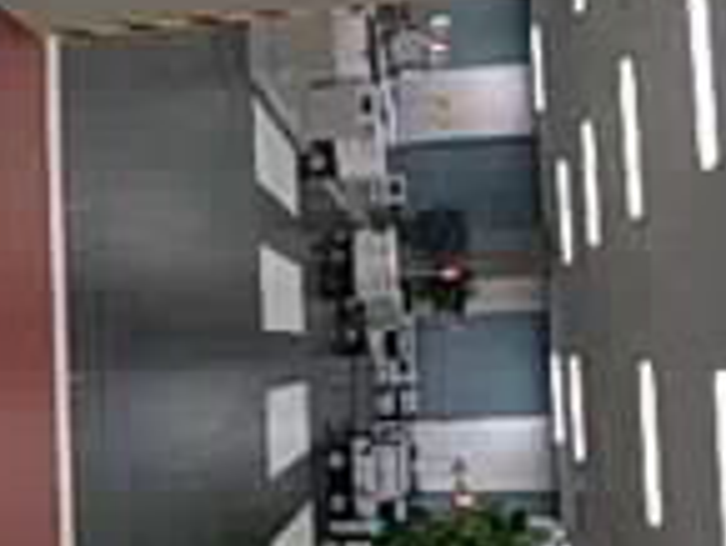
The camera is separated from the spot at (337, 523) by 945.9 centimeters.
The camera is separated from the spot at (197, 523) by 485.8 centimeters.
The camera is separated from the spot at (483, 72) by 1013.7 centimeters.
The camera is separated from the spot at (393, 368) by 1027.9 centimeters.
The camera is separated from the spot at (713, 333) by 673.9 centimeters.
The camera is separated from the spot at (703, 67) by 652.3 centimeters.
